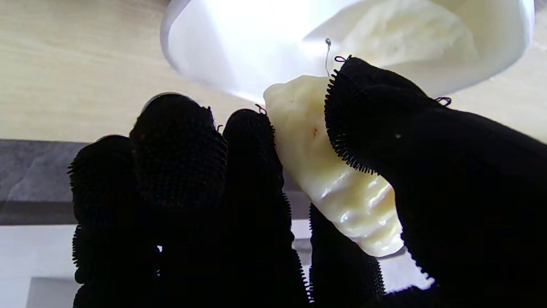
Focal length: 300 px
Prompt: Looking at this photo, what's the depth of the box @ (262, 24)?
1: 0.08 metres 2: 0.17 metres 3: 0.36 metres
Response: 2: 0.17 metres

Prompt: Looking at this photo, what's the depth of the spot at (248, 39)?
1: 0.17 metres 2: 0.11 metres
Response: 1: 0.17 metres

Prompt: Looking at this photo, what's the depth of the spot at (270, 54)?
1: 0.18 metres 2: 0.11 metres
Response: 1: 0.18 metres

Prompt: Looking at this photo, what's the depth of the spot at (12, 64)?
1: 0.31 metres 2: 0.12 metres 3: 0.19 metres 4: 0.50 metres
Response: 3: 0.19 metres

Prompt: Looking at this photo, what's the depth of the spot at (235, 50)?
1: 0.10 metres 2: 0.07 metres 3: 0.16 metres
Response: 3: 0.16 metres

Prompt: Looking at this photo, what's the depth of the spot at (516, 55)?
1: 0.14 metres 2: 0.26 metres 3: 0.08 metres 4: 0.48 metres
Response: 1: 0.14 metres

